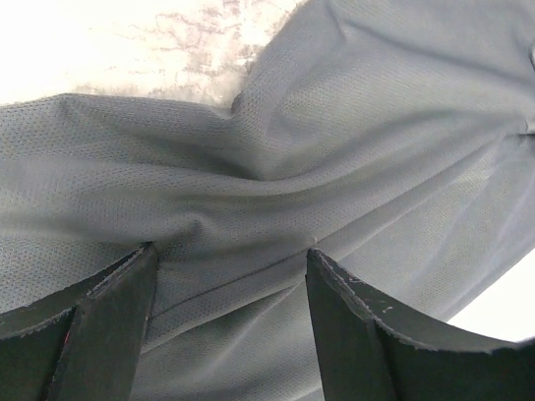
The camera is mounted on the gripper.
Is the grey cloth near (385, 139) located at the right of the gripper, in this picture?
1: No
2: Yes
2
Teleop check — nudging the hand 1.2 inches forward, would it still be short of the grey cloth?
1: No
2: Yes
2
